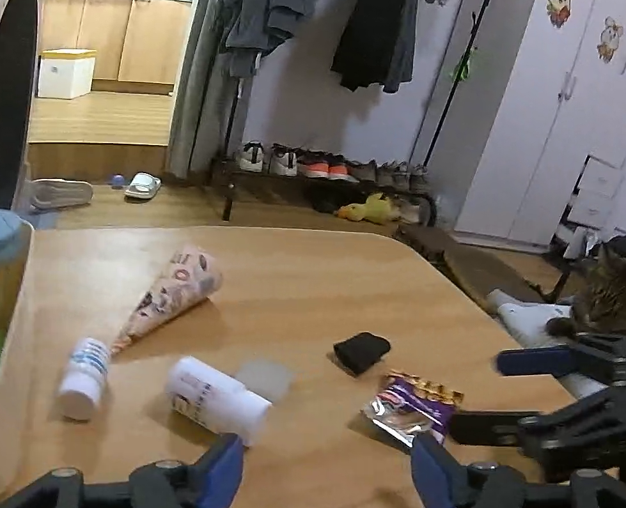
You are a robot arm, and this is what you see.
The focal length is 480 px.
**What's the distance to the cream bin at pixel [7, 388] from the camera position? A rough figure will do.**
7 inches

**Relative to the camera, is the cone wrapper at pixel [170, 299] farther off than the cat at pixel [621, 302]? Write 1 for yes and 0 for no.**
0

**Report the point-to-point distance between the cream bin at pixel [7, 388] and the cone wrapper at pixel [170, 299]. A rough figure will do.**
6 inches

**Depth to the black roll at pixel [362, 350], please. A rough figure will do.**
14 inches

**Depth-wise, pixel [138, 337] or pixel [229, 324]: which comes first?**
Pixel [138, 337]

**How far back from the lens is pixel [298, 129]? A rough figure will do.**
86 inches

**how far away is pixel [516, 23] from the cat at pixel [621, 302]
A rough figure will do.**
68 inches

